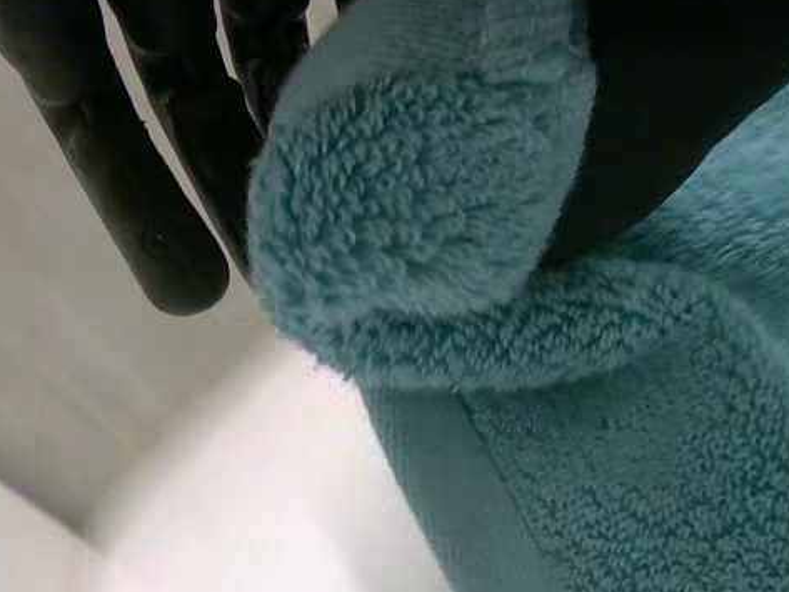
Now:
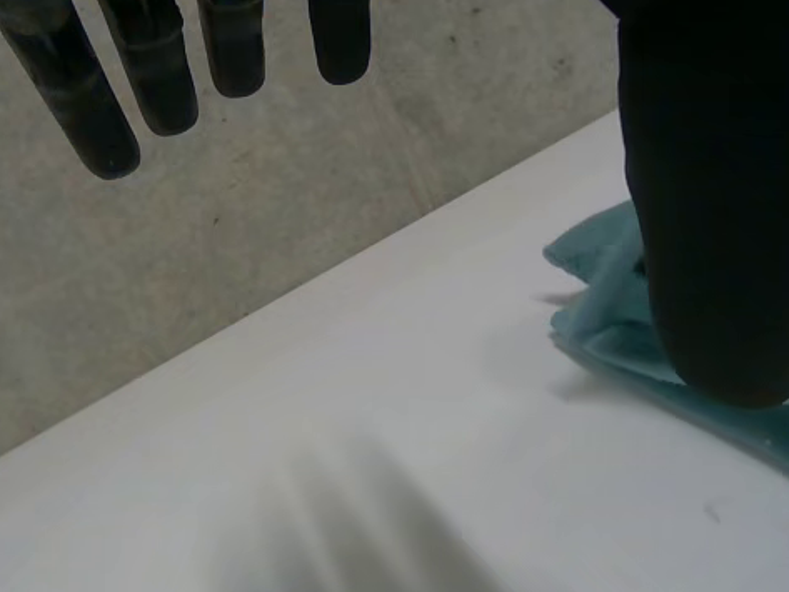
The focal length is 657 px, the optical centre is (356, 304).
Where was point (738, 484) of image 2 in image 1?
out of view
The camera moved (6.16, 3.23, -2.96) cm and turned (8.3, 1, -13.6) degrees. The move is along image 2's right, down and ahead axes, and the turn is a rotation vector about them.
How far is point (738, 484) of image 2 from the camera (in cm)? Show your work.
In image 1: out of view, so can't triangulate
Depth ~ 21.5 cm
